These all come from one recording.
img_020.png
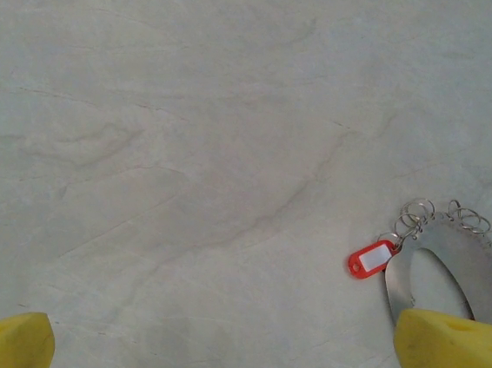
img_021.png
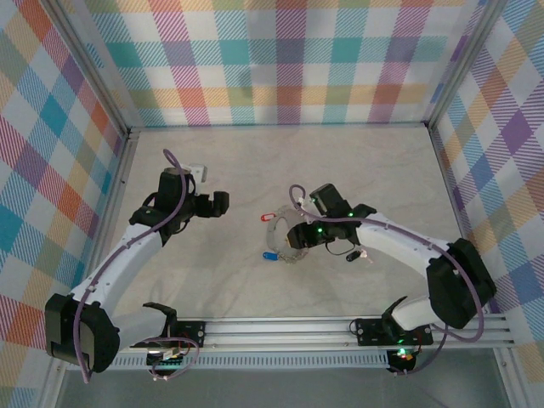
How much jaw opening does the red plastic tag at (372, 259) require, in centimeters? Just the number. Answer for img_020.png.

2.3

